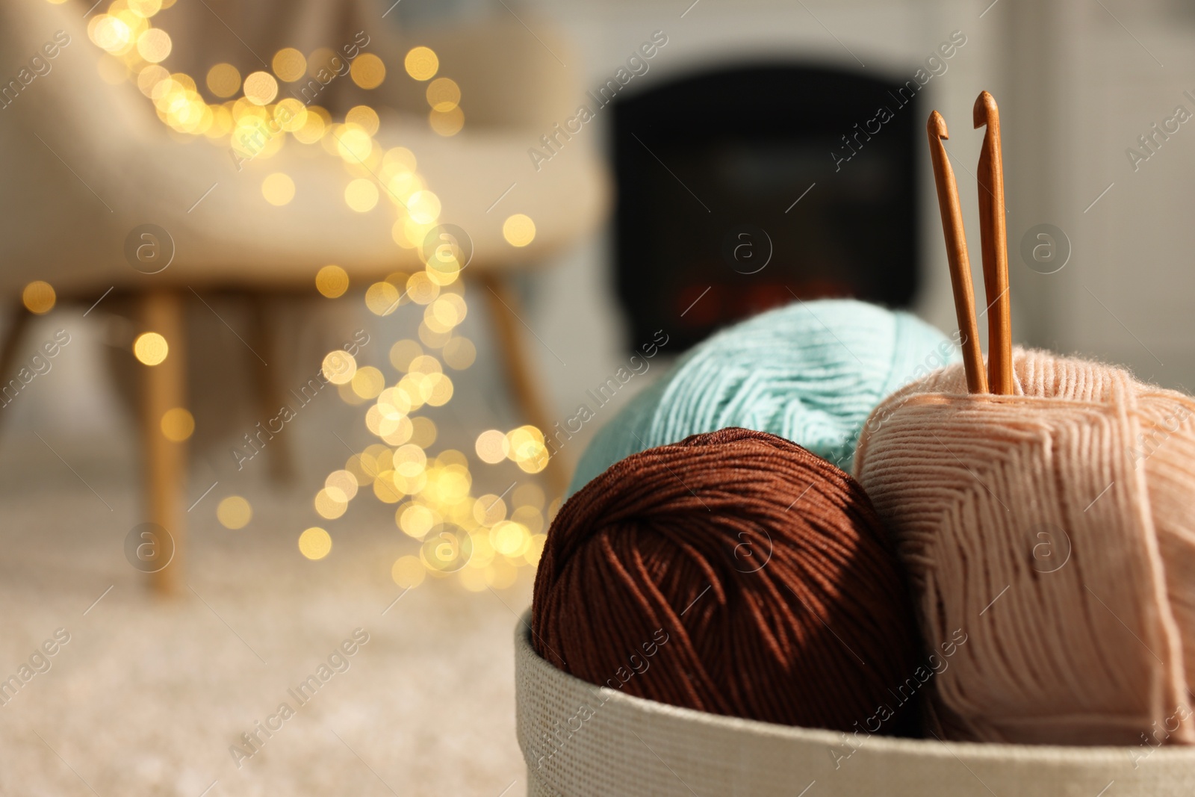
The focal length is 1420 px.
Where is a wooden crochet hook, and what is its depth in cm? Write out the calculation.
Location: (995, 249)
Edge pixels: (985, 91), (1001, 394)
Size in the image = √((1001 - 985)² + (394 - 91)²) = 303 px
Physical size ≈ 7.9 cm
Depth = focal length · physical size / size in the image = 1420 · 7.9 / 303 = 37.0 cm
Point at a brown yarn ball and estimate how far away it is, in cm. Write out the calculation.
Location: (729, 587)
Edge pixels: (547, 544), (916, 633)
Size in the image = √((916 - 547)² + (633 - 544)²) = 380 px
Physical size ≈ 9.6 cm
Depth = focal length · physical size / size in the image = 1420 · 9.6 / 380 = 35.9 cm
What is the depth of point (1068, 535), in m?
0.34
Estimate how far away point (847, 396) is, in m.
0.46
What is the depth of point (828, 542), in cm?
36.1
